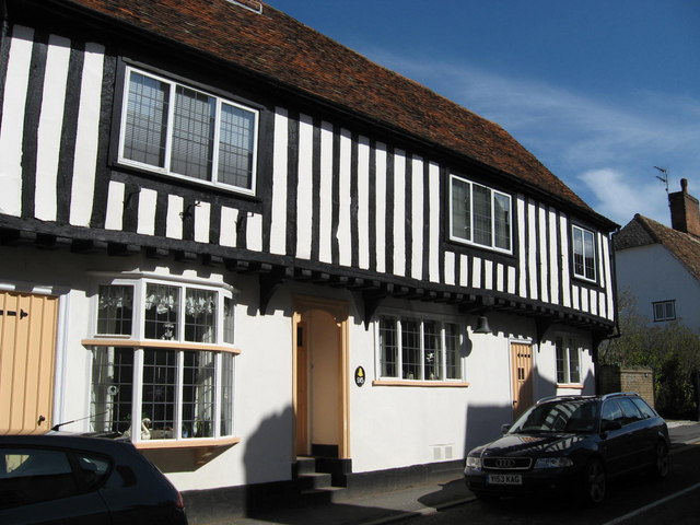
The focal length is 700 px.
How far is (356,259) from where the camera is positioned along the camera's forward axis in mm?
10992

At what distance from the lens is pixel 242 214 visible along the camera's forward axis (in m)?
9.54

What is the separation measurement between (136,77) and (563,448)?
730 centimetres

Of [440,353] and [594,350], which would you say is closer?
[440,353]

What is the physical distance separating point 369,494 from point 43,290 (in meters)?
5.86

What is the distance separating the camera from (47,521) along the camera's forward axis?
14.0ft

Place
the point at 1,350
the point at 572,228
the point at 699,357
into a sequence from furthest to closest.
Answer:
the point at 699,357 → the point at 572,228 → the point at 1,350

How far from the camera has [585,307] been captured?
16.4 meters

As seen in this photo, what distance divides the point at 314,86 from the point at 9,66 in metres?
4.78

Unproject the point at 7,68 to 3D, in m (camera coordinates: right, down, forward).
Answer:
(-3.78, -2.14, 7.70)

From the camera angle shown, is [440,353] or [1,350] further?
[440,353]

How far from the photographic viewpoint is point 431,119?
1462 cm

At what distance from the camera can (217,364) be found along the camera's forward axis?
29.8 feet

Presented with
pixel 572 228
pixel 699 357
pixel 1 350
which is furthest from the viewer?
pixel 699 357

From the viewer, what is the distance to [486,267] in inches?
536

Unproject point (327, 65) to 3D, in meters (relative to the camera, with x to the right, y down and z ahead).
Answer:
(-0.43, -3.74, 13.25)

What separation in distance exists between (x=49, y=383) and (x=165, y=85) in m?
4.00

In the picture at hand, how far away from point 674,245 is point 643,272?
1.79m

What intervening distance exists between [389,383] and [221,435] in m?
3.48

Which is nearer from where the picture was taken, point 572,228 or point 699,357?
point 572,228

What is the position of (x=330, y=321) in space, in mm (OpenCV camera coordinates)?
(-318, 973, 11617)

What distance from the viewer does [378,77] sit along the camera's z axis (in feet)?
49.6

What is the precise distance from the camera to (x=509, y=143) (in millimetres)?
18188
